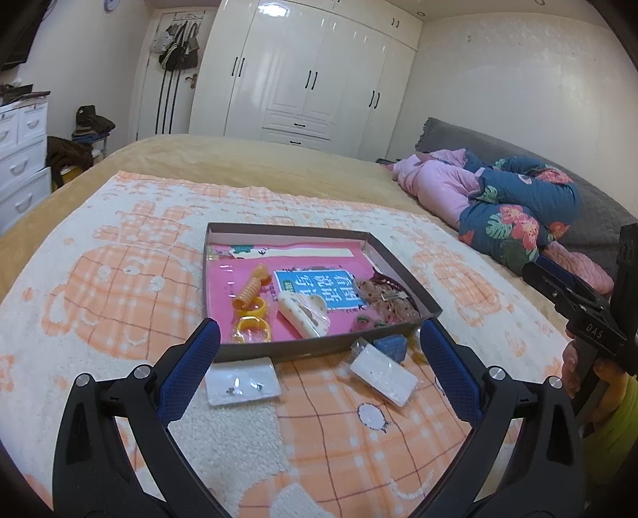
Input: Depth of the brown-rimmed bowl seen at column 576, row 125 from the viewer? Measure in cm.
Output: not visible
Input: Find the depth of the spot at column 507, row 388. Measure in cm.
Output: roughly 5.3 cm
